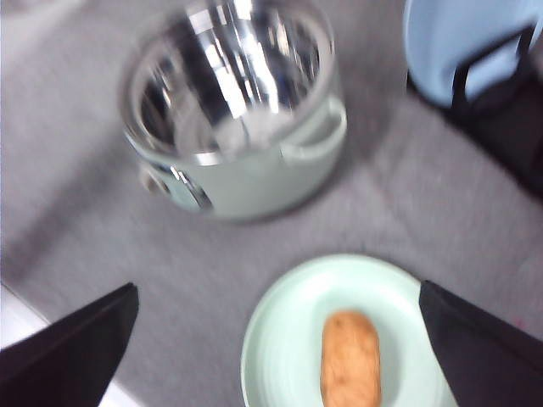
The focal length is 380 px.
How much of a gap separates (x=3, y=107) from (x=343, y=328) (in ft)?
2.38

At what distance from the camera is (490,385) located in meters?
0.08

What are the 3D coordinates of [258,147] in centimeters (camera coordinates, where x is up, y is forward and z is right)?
(5.0, 35.1, -1.9)

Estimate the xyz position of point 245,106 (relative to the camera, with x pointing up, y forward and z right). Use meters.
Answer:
(0.135, 0.537, -0.047)

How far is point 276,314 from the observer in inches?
15.41

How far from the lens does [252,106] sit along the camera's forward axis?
21.12 inches

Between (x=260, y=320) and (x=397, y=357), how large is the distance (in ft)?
0.44

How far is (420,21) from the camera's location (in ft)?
1.33

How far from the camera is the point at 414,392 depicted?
340mm

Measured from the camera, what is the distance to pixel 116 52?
0.71 meters

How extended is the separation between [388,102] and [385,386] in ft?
1.14

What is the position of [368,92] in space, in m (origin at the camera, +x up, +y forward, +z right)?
(0.151, 0.531, 0.124)

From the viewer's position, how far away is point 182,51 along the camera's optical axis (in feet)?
1.57

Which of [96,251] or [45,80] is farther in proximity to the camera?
[45,80]

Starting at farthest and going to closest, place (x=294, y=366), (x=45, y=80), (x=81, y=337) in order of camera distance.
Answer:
(x=45, y=80), (x=294, y=366), (x=81, y=337)

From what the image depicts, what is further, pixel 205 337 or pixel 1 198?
pixel 1 198

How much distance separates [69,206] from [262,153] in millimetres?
345

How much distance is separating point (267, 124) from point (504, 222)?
12.15 inches

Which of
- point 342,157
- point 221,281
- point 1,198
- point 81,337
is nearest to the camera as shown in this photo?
point 81,337

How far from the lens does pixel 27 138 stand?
2.111 ft

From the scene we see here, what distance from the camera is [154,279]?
1.509ft

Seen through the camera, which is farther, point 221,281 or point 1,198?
point 1,198

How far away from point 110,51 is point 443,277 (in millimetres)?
678
